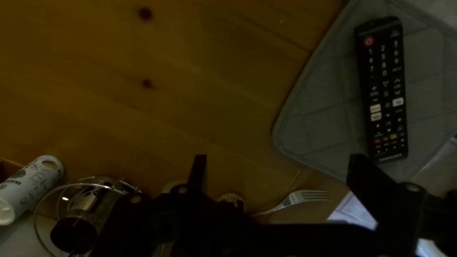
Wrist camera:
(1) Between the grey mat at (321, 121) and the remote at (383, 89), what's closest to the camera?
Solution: the remote
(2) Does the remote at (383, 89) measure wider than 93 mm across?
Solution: no
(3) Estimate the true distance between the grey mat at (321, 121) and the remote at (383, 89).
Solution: 7.4 cm
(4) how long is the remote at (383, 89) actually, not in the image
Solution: 16.0 cm
